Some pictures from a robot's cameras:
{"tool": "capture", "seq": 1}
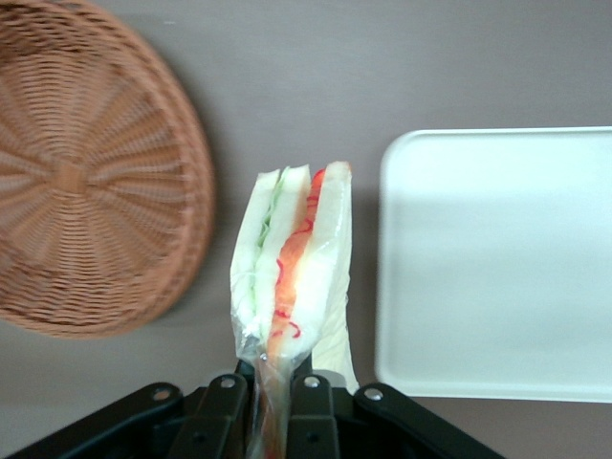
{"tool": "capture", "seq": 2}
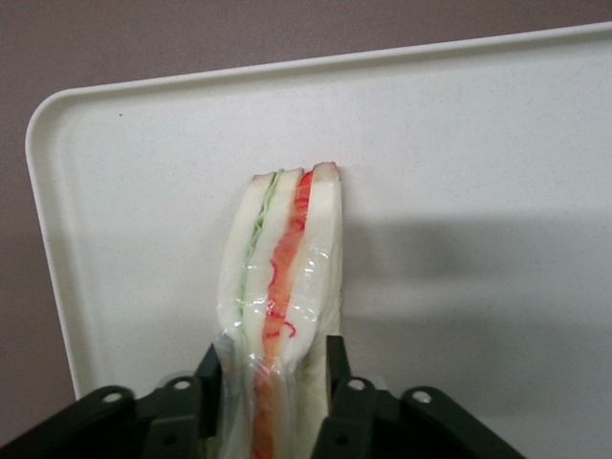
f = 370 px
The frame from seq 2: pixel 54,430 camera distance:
0.094 meters
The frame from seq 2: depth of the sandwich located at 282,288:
0.142 meters
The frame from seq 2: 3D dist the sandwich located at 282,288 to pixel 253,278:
0.012 meters
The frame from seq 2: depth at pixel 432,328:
0.199 meters
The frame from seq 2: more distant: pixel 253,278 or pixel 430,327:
pixel 430,327
